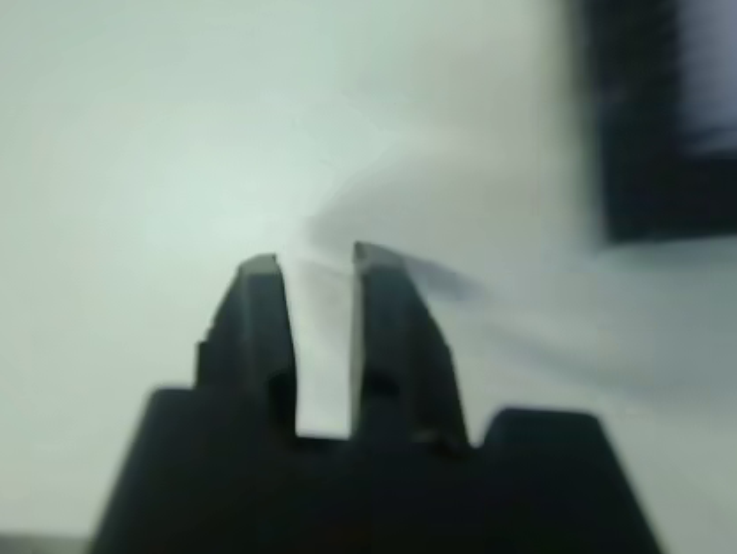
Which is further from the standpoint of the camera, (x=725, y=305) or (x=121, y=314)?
(x=121, y=314)

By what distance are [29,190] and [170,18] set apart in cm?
6.6

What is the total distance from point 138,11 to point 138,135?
0.027 m

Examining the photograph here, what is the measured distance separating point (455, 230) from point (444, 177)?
0.042ft

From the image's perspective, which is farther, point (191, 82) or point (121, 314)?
point (121, 314)

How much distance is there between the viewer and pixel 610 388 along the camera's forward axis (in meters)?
0.132

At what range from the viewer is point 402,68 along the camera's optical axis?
11.1 cm

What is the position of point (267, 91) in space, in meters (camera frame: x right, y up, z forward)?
(-0.023, 0.041, 0.118)

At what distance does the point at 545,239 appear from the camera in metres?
0.120

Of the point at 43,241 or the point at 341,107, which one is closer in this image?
the point at 341,107

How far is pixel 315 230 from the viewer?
0.423 ft

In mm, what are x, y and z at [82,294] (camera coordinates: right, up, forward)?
(-85, -5, 151)

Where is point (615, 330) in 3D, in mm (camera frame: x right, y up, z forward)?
(59, -13, 126)

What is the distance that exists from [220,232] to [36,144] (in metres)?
0.055

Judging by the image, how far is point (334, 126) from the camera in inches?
4.66

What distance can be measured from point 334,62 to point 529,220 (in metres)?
0.055

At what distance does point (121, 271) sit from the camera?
14.6 cm

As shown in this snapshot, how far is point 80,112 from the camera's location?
5.08 inches

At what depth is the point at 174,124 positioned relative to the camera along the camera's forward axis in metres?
0.125

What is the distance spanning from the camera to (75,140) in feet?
0.434

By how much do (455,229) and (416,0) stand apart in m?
0.048
